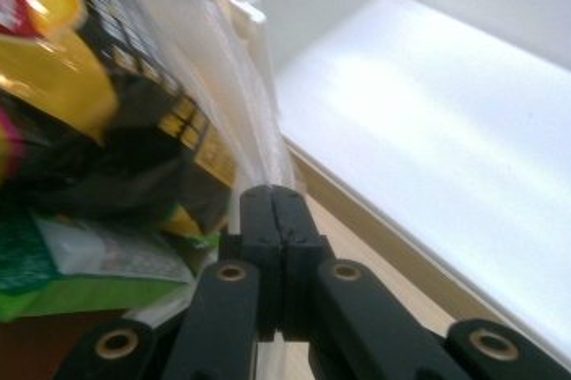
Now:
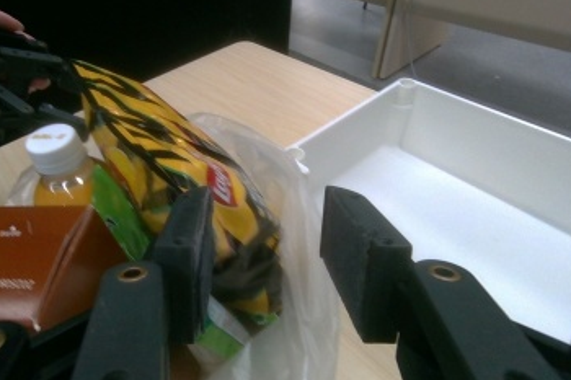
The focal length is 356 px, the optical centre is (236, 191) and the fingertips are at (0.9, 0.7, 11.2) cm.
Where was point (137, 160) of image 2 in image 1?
out of view
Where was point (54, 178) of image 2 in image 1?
out of view
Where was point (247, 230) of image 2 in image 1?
[83, 99]
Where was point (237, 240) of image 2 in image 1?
[50, 118]
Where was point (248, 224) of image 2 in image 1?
[87, 85]
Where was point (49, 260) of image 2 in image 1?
out of view
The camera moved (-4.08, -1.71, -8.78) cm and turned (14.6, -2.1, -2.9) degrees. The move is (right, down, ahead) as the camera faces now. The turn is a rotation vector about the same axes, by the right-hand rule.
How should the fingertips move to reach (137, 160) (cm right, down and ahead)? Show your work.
In image 1: out of view, so can't triangulate
Estimated depth ≈ 16.5 cm
Right of the camera = (x - centre x) × depth / focal length = (137 - 236) × 16.5 / 356 = -4.6 cm
Down from the camera = (y - centre y) × depth / focal length = (160 - 191) × 16.5 / 356 = -1.4 cm
Offset = (right, down, depth) - fingertips = (-4.6, -1.4, 16.5) - (0.9, 0.7, 11.2) = (-5.5, -2.1, 5.3) cm
Between the fingers? no
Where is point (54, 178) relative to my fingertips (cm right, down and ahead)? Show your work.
In image 1: out of view, so can't triangulate
Estimated depth ≈ 21.5 cm
Right of the camera = (x - centre x) × depth / focal length = (54 - 236) × 21.5 / 356 = -11.0 cm
Down from the camera = (y - centre y) × depth / focal length = (178 - 191) × 21.5 / 356 = -0.8 cm
Offset = (right, down, depth) - fingertips = (-11.0, -0.8, 21.5) - (0.9, 0.7, 11.2) = (-11.9, -1.5, 10.3) cm
Between the fingers? no
